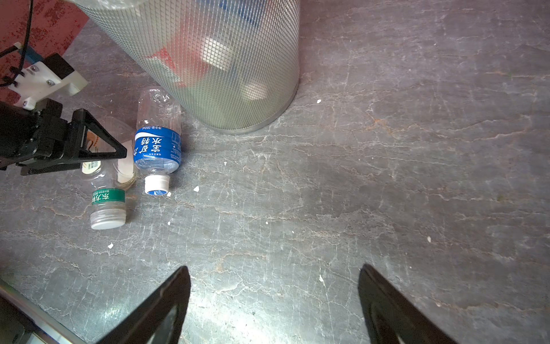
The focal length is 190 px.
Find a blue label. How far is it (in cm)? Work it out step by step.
Location: (157, 140)
Opposite edges: (157, 157), (158, 126)
Size in pixels = √((158 − 157)² + (157 − 126)²) = 31 px
True size ≈ 4.6 cm
Distance from the camera = focal length × true size / size in pixels = 190 × 4.6 / 31 = 28.2 cm
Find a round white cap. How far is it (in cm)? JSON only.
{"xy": [157, 182], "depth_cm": 28.2}
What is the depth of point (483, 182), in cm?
24.5
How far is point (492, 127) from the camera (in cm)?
26.3
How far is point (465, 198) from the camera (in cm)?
24.3
